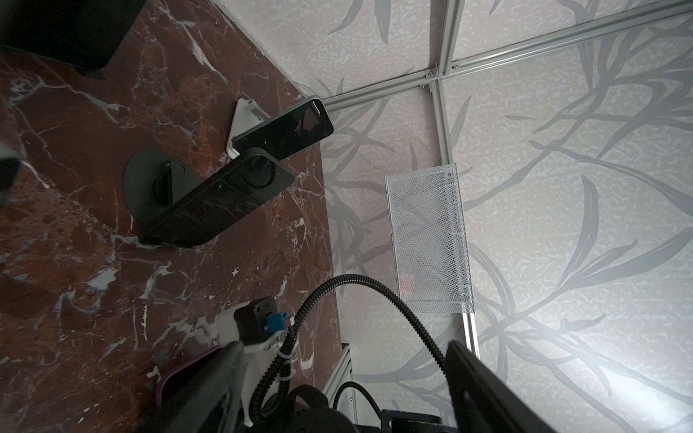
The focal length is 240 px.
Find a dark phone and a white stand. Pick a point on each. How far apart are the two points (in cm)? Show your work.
Dark phone: at (301, 125), depth ≈ 36.7 cm
White stand: at (249, 114), depth ≈ 41.9 cm
Difference in the image plane ≈ 10.6 cm
Depth difference = 41.9 - 36.7 = 5.2 cm
Straight-line distance = √(difference in the image plane² + depth difference²) = √(10.6² + 5.2²) = 11.8 cm
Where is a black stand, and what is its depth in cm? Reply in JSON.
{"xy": [160, 178], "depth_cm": 26.3}
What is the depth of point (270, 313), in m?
0.238
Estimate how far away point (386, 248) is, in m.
0.757
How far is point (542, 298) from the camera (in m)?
0.638
